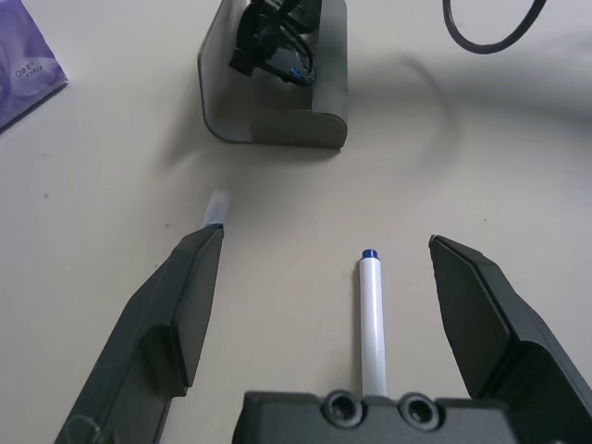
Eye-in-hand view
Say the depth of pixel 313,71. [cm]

23.2 centimetres.

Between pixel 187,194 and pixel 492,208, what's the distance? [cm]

16.9 centimetres.

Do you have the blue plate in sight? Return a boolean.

False

